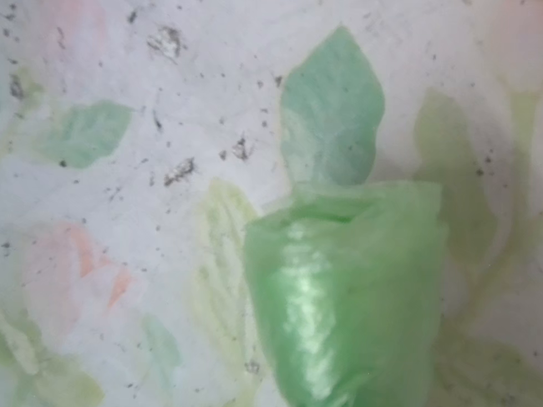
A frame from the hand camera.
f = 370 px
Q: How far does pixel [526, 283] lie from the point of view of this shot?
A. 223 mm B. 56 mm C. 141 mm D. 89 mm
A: D
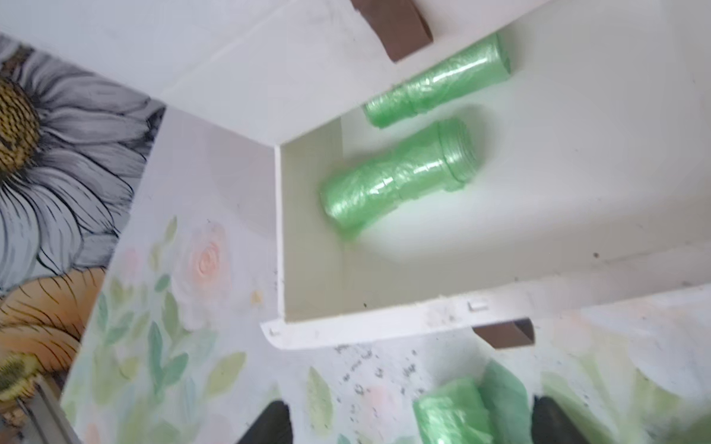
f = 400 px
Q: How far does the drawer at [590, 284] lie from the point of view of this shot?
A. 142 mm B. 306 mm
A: A
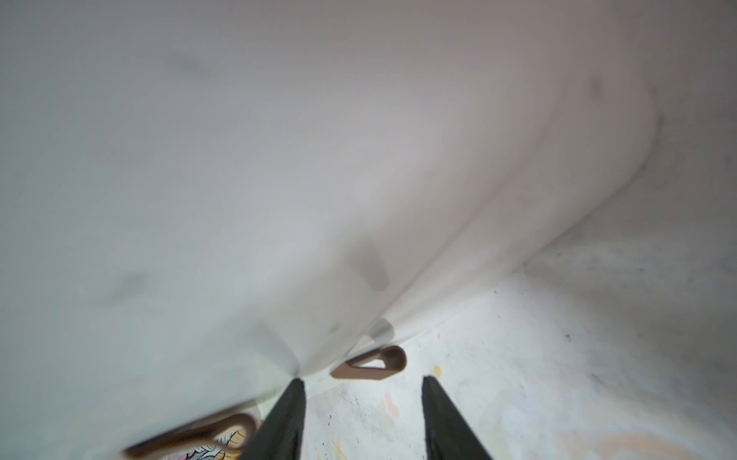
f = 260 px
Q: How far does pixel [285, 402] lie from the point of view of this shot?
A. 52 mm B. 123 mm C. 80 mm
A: C
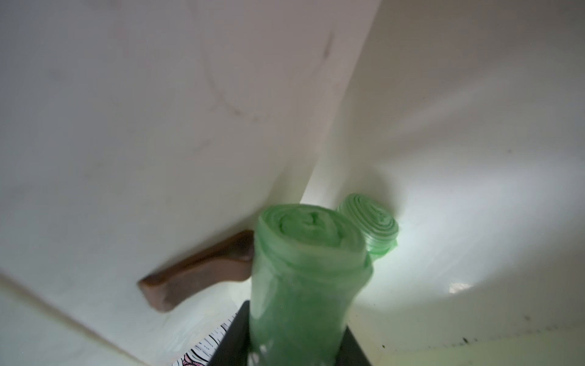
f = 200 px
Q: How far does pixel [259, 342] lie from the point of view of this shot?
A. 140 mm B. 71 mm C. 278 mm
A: B
